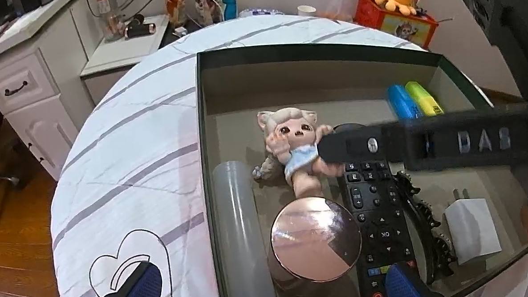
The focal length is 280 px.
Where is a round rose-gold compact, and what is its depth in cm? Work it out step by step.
Pixel: (316, 238)
Edges: (270, 240), (361, 240)
Apparent size = 361 - 270 = 91 px
Physical size ≈ 4.5 cm
Distance from the camera = focal length * physical size / apparent size = 280 * 4.5 / 91 = 13.8 cm
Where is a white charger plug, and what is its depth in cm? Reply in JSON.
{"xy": [472, 233], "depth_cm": 16.5}
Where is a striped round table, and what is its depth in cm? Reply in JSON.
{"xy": [131, 177], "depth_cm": 20.3}
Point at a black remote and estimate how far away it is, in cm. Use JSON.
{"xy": [376, 222], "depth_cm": 17.5}
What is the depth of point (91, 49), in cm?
79.5
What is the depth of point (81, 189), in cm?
19.4
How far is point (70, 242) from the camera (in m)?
0.168
